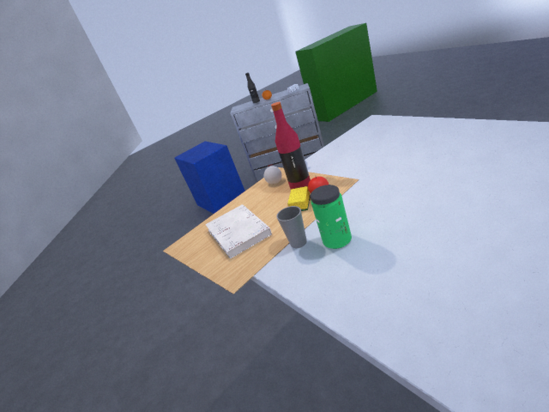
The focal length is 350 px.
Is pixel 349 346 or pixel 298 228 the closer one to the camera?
pixel 349 346

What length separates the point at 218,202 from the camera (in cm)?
271.8

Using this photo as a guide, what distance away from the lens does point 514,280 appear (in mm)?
664

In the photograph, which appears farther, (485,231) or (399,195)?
(399,195)

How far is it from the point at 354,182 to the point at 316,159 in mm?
285

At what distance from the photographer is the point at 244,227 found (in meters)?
1.060

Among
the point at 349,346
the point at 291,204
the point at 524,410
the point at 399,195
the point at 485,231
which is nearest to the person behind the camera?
the point at 524,410

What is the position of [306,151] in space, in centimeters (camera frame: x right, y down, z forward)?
(26.2, -44.4, 286.3)

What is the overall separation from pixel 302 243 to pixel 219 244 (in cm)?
27.9

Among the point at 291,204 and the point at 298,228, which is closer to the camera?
the point at 298,228

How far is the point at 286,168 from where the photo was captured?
116.2 cm

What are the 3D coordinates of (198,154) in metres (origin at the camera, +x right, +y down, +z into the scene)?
(-0.576, -0.394, 2.669)

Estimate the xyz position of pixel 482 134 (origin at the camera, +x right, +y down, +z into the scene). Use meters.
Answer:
(0.684, -0.236, 1.156)

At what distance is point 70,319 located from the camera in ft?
7.173

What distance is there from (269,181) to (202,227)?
291 millimetres

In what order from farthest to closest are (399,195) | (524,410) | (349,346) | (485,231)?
(399,195)
(485,231)
(349,346)
(524,410)

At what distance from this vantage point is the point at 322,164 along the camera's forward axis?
1.331 meters

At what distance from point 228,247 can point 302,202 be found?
26.2 cm

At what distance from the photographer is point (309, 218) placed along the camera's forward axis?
41.14 inches

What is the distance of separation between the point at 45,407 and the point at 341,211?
1.763 m

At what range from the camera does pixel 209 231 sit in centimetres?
115.3

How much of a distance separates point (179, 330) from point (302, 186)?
1.117m

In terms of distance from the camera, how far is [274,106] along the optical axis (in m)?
1.070
